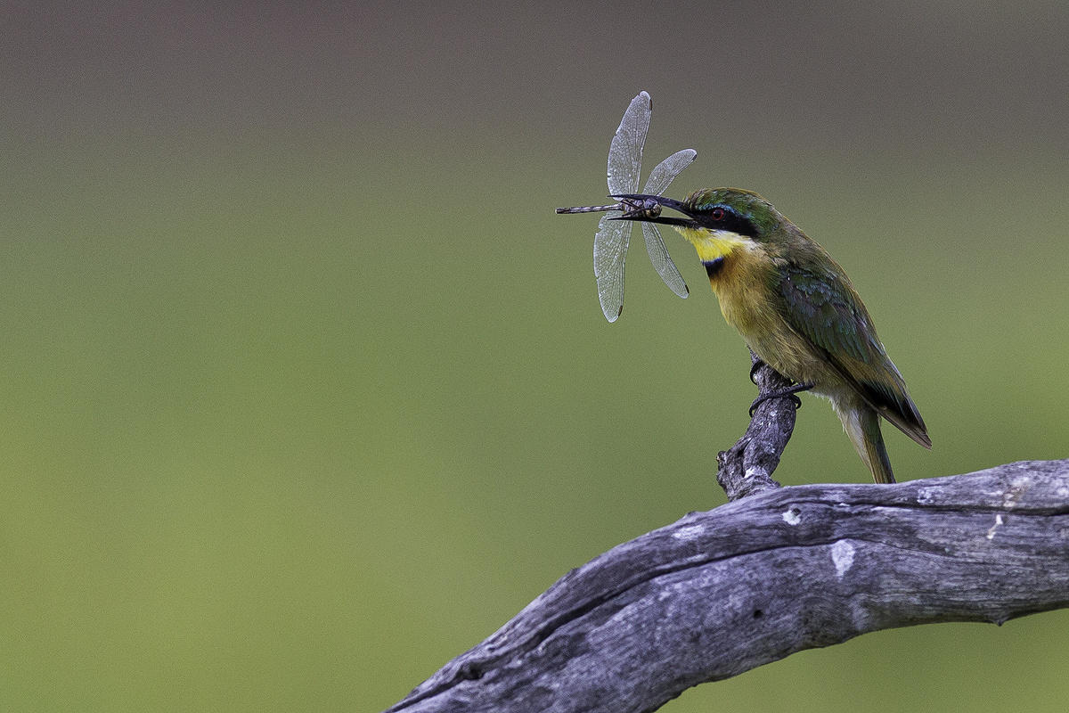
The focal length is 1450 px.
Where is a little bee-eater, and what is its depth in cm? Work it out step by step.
Position in the image: (795, 310)
Opposite edges: (691, 194), (925, 446)
Size in the image = sqrt((925 - 691)^2 + (446 - 194)^2) = 344 px
Actual size: about 10.9 cm
Depth = focal length * actual size / size in the image = 1450 * 10.9 / 344 = 45.9 cm
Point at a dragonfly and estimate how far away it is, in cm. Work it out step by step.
Position in the image: (632, 208)
Opposite edges: (615, 321), (645, 92)
Size in the image = sqrt((645 - 615)^2 + (321 - 92)^2) = 231 px
Actual size: about 7.1 cm
Depth = focal length * actual size / size in the image = 1450 * 7.1 / 231 = 44.6 cm
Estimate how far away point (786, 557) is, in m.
0.321
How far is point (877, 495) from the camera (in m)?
0.328
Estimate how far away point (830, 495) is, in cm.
32.8
